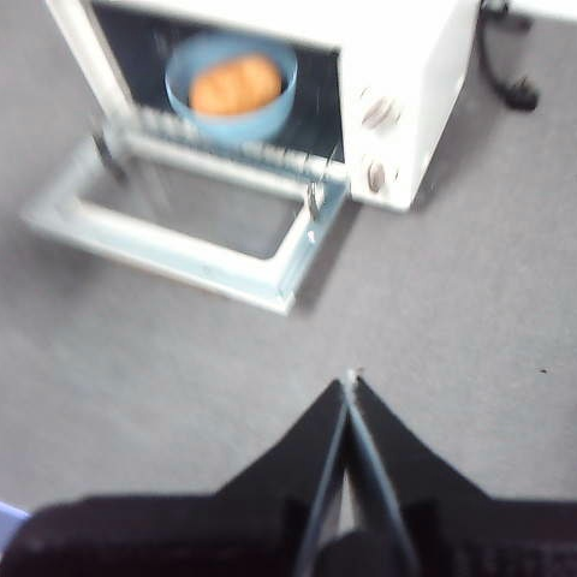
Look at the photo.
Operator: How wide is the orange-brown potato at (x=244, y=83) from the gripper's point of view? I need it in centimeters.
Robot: 5.2 cm
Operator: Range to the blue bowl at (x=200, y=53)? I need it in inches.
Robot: 20.9 in
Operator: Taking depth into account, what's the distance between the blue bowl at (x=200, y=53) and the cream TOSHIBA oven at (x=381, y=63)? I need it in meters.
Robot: 0.209 m
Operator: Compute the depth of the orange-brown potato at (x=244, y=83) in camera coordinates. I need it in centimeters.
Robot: 51.4 cm
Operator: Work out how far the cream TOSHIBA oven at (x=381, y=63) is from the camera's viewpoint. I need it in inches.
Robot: 16.6 in
